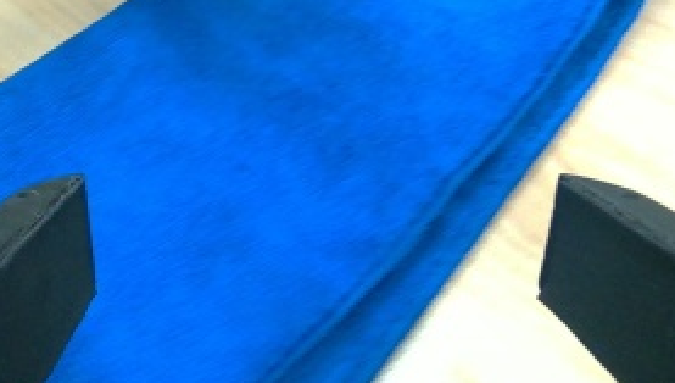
Estimate depth: pixel 366,157. (Unit: cm) Leave out the unit.
16.8
How distant is pixel 366,157 from the folded cloth located at 266,140 in cm? Leave out the unit.
3.3
How far from the camera would you say pixel 612,276 is in cm? Leave out the unit.
8.4
How far does the folded cloth located at 266,140 lie from the point of view of this shot in cm? Leave out the unit.
17.0
whats closer to the camera pixel 573,125 or pixel 42,201
pixel 42,201
please estimate depth for pixel 20,79
(Unit: cm) Leave out the unit.
18.0
Estimate how far from the lens pixel 203,3 is. (Unit: cm) Leave out the unit.
20.4
